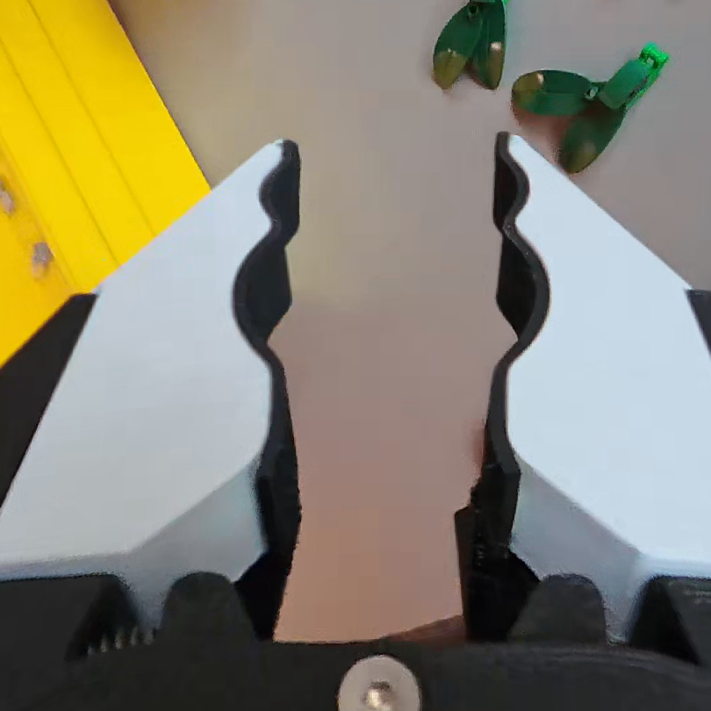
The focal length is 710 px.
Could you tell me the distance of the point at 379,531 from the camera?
0.376m

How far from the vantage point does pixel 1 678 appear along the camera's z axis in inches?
2.51

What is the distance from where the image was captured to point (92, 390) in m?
0.084

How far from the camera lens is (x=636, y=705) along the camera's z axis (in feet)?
0.180

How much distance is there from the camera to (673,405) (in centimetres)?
7.8
